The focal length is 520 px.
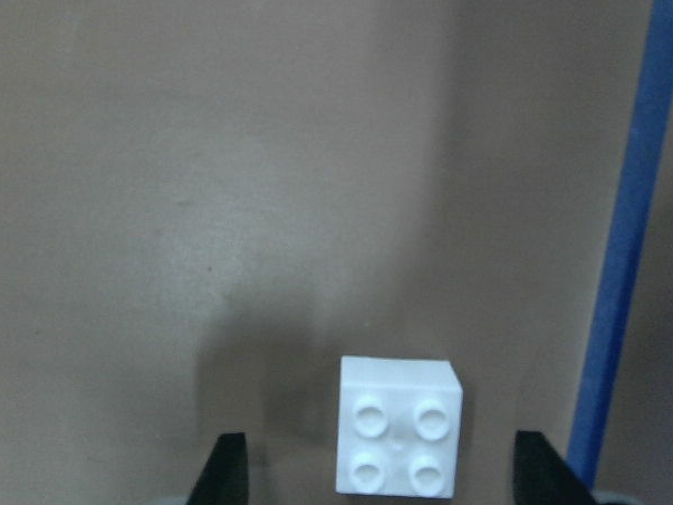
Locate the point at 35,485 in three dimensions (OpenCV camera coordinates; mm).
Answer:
(-102, 79, 175)

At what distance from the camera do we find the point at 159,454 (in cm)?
17.2

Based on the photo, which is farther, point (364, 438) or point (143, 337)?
point (143, 337)

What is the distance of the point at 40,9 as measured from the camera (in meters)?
0.149

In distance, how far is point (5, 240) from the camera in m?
0.161

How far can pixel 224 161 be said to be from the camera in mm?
155

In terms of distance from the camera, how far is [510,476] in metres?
0.169

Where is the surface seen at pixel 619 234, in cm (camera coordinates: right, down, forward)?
(8.4, -0.5, 15.2)

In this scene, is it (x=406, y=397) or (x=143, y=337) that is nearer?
(x=406, y=397)

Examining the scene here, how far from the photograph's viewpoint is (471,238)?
155 millimetres

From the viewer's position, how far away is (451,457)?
14.3cm

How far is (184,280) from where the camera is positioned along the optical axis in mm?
162

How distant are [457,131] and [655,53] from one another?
0.059 m

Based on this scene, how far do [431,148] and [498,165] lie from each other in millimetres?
20

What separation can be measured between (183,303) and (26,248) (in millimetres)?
51

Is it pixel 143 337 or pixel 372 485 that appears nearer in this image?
pixel 372 485

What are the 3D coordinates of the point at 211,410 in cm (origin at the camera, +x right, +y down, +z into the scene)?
(-4.1, 5.2, 16.9)

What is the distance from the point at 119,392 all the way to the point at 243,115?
0.319ft

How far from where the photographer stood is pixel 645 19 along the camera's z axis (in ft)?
0.463

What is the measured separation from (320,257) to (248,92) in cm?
5.3
